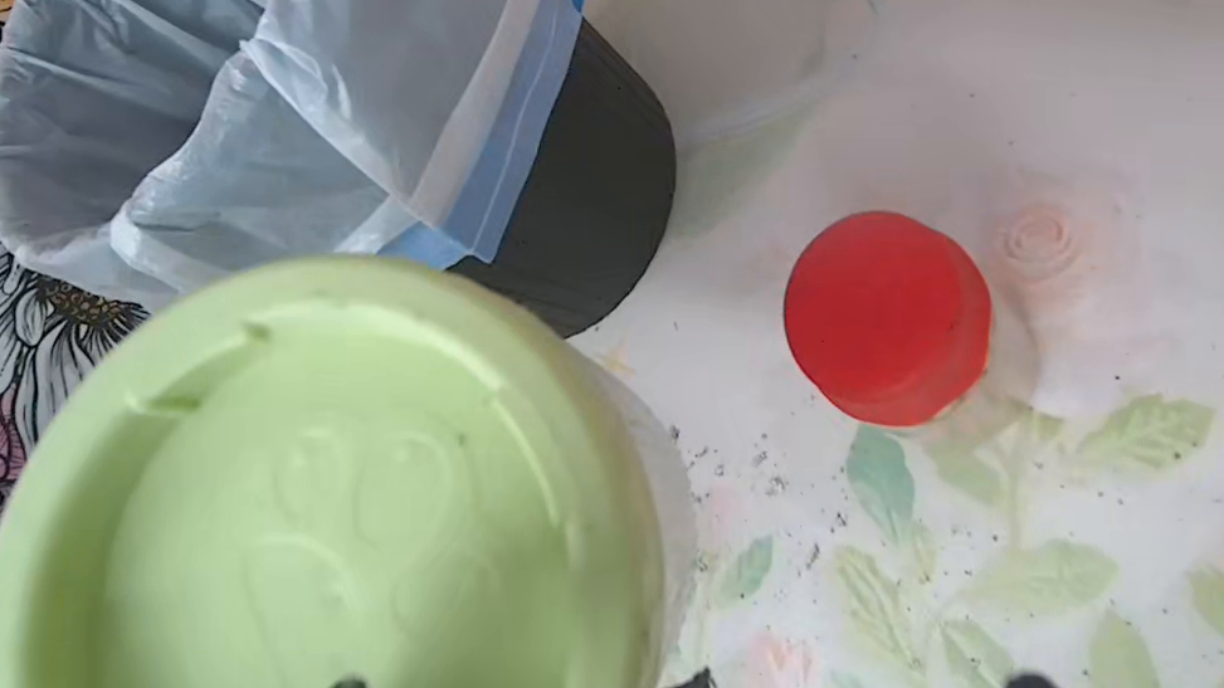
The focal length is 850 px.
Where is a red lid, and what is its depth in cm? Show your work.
Pixel: (888, 305)
Endpoints: (818, 388), (959, 246)
Apparent size = sqrt((959 - 818)^2 + (388 - 246)^2) = 200 px
Physical size: about 6.7 cm
Depth = focal length * physical size / apparent size = 850 * 6.7 / 200 = 28.5 cm
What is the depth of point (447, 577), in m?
0.094
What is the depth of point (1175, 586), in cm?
33.7
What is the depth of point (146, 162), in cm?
42.1
